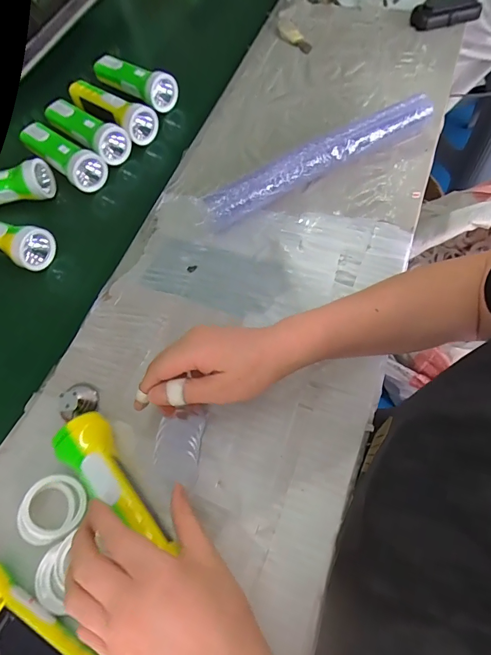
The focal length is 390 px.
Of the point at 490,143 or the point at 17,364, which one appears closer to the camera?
the point at 17,364

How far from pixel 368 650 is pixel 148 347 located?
0.32m

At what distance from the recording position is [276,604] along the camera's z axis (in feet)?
1.06

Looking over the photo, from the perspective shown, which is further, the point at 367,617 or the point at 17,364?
the point at 17,364

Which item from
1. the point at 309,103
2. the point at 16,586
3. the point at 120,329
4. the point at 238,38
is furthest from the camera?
the point at 238,38

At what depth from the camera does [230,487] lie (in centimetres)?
36.8

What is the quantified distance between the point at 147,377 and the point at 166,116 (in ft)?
1.42

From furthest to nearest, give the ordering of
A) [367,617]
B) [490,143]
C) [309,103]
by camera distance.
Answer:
1. [490,143]
2. [309,103]
3. [367,617]

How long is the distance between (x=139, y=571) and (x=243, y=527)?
0.392 feet

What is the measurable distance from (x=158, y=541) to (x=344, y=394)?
21.5cm

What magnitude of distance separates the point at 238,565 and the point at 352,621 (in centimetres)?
15.0

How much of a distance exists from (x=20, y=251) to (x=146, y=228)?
146 mm

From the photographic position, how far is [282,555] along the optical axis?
337 millimetres

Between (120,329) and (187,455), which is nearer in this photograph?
(187,455)

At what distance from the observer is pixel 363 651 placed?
19.6cm

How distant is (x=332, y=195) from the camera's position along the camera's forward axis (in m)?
0.50

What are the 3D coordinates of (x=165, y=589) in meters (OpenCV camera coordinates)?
(-0.050, 0.165, 0.247)

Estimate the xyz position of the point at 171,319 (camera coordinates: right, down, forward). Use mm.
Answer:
(-83, -10, 440)

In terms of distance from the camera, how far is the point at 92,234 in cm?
56.9

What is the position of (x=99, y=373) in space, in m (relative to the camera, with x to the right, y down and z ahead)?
(-0.155, 0.049, 0.417)

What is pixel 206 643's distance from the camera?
0.797 feet

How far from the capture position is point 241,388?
315 mm

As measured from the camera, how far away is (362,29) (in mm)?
559
